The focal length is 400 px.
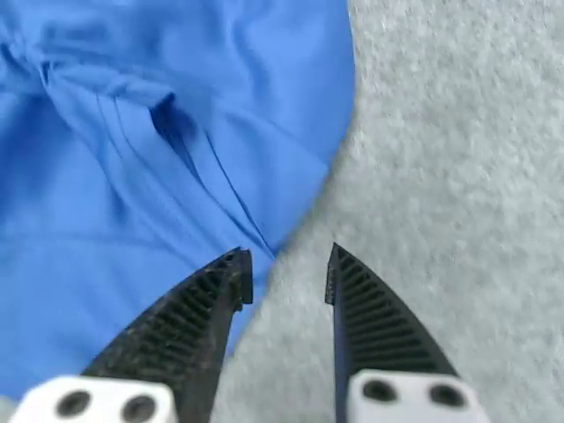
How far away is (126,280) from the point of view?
18.4cm

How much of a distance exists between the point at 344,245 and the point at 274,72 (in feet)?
0.305

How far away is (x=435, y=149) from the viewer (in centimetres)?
21.4

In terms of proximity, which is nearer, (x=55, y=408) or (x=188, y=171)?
(x=55, y=408)

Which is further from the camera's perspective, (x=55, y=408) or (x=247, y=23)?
(x=247, y=23)

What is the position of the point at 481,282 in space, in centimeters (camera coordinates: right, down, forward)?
(11.2, 4.2, 21.9)

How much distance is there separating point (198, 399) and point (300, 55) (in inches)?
6.46

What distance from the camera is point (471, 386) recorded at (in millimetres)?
219

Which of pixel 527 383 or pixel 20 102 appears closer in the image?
pixel 20 102

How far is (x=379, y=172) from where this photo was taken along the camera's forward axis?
0.680 ft

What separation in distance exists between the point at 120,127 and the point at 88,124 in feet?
0.046

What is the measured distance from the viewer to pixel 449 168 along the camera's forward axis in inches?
8.49

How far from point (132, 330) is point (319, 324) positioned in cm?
12.6

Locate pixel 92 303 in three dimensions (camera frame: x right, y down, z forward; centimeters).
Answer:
(-8.3, 4.4, 18.2)

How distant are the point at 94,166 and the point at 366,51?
0.144 m

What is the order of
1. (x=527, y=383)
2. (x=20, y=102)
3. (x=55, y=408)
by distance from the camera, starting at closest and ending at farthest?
(x=55, y=408), (x=20, y=102), (x=527, y=383)

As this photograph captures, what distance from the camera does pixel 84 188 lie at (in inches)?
7.06

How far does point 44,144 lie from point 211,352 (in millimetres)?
134

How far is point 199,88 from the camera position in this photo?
19.0 cm

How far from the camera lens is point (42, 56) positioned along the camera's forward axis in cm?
17.5

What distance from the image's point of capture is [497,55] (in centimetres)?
22.0

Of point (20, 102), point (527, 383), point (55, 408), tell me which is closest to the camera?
point (55, 408)

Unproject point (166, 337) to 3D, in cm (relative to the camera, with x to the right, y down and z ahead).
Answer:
(-2.5, 3.0, 9.2)
